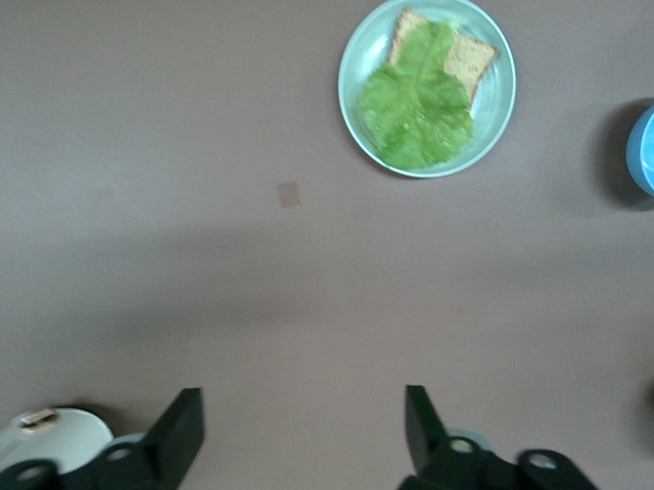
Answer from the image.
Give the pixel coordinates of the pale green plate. (500, 111)
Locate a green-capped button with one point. Green-capped button not visible
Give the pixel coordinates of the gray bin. Not visible
